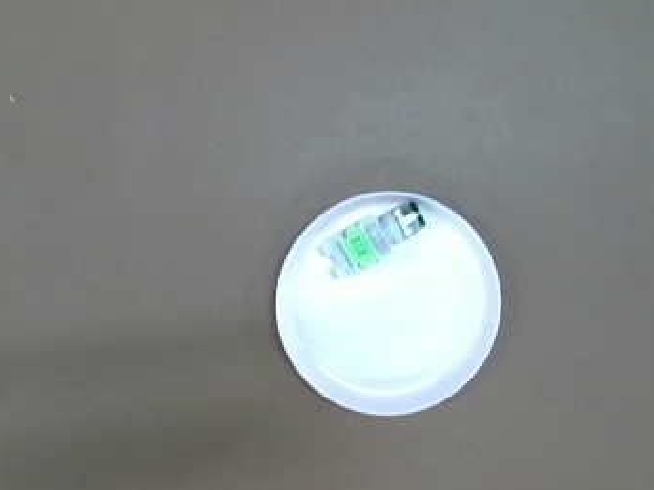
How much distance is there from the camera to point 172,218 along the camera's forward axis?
2.014 ft

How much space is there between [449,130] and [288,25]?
15.6 cm

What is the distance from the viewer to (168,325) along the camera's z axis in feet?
2.03

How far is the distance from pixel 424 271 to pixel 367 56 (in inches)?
7.18

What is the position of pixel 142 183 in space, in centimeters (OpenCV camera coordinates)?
(-15.4, -5.0, 61.2)

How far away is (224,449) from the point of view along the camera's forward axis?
0.62 m

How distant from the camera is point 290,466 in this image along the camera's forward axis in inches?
24.63

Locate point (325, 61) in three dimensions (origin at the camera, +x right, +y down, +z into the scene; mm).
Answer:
(-2, -148, 611)

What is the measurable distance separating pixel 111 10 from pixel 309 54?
0.541 ft

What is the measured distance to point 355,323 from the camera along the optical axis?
0.62m

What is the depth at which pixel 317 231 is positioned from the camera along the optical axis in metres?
0.60

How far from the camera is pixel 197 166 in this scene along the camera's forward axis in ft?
2.01

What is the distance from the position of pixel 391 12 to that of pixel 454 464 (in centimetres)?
38.1

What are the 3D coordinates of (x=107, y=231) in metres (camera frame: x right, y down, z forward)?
(-0.183, -0.011, 0.613)

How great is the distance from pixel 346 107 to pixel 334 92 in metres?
0.01

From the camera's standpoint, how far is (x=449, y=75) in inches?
24.17

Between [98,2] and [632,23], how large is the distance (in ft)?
1.42

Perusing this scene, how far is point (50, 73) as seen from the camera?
60.6 cm
